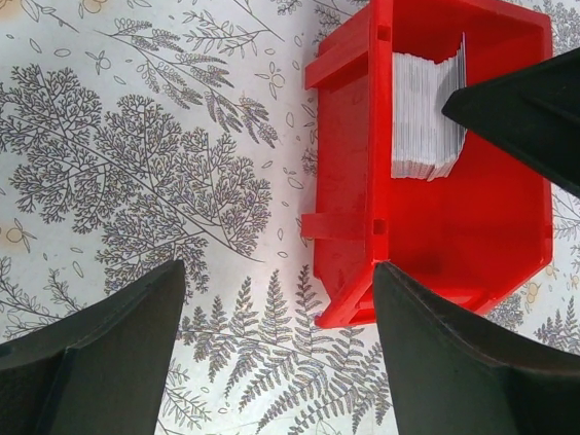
| the point at (88,227) camera range | 22.2 centimeters. |
| the point at (516,38) camera range | 24.8 centimeters. |
| the point at (393,161) camera range | 21.9 centimeters. |
| the point at (299,412) camera range | 26.8 centimeters. |
| the point at (225,107) camera range | 25.1 centimeters. |
| the point at (314,273) camera range | 26.9 centimeters. |
